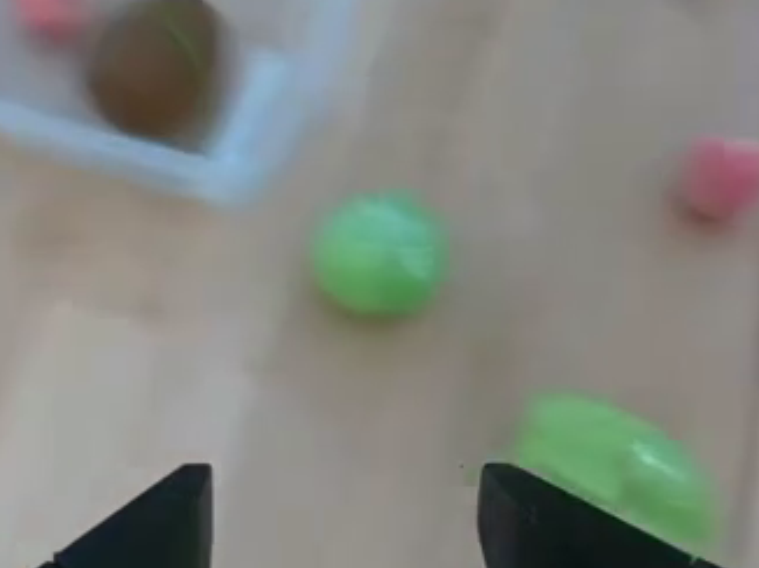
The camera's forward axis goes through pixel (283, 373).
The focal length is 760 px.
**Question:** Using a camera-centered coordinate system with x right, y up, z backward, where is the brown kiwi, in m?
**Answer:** [-0.051, 0.123, -0.299]

